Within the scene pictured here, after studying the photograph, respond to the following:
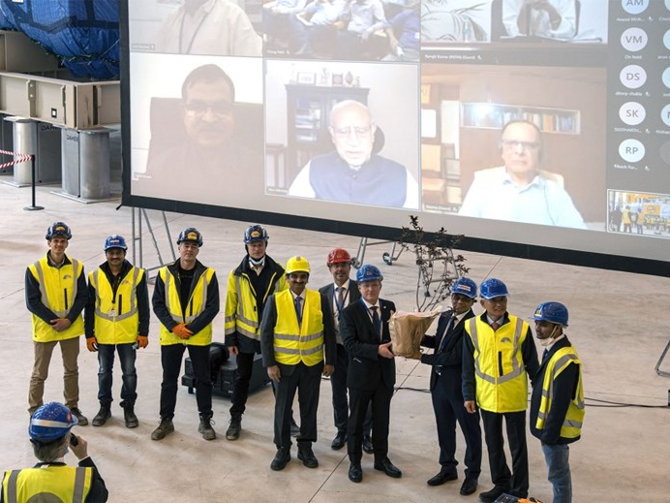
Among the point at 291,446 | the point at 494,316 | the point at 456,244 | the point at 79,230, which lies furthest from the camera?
the point at 79,230

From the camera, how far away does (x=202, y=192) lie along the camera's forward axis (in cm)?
1237

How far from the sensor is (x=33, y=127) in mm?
19486

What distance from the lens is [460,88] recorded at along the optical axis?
10.3 metres

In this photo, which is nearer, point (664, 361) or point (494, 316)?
point (494, 316)

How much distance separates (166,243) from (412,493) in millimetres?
8882

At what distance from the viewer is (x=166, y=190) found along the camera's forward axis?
12.7 m

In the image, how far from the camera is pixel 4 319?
39.5ft

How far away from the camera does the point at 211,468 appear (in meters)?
8.21

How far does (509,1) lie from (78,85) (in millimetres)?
9840

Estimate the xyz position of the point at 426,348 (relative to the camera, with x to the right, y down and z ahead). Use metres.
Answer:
(0.68, 0.72, 8.06)

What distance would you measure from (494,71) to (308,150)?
2.37m

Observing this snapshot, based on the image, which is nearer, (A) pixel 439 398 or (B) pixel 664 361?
(A) pixel 439 398

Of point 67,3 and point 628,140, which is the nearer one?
point 628,140

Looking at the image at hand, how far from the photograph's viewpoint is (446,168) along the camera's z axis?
415 inches

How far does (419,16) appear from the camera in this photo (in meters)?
10.3

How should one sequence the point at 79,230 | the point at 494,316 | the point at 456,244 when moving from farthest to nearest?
1. the point at 79,230
2. the point at 456,244
3. the point at 494,316

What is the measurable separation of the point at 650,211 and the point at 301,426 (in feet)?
11.9

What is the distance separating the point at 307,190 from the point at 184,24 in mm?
2401

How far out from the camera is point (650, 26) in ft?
29.6

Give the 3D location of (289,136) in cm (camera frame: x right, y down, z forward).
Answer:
(-49, -124, 1160)

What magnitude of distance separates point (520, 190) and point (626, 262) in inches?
47.4

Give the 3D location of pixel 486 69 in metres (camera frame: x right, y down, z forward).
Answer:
(1.41, -1.70, 10.06)
